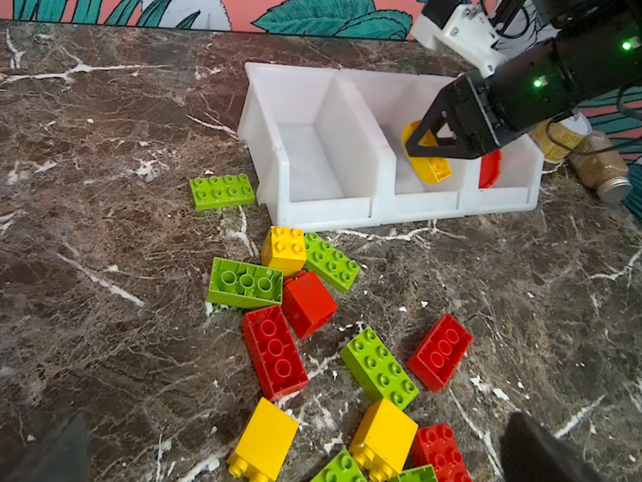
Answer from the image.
[request] would 270 millimeters of forward travel leave the gripper short of the yellow lego at pixel (429, 166)
Answer in JSON.
[reply] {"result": true}
[request] Which side of the fingers is the yellow lego at pixel (429, 166) on, and how far over? In millimeters, please. Answer in JSON. Count right as positive.
[reply] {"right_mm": 154}
